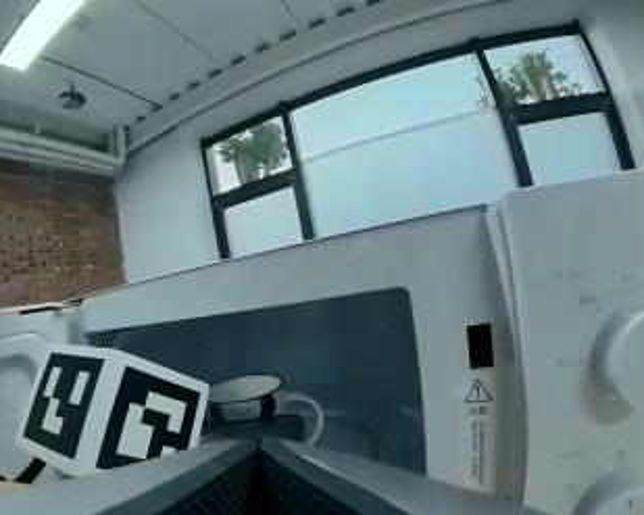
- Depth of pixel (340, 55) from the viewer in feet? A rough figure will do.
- 8 ft
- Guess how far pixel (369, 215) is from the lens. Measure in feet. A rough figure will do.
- 8 ft
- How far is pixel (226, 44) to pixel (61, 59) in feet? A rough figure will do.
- 4 ft
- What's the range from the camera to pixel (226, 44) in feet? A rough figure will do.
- 7 ft
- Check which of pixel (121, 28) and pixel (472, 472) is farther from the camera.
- pixel (121, 28)
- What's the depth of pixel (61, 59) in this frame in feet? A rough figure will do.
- 5 ft
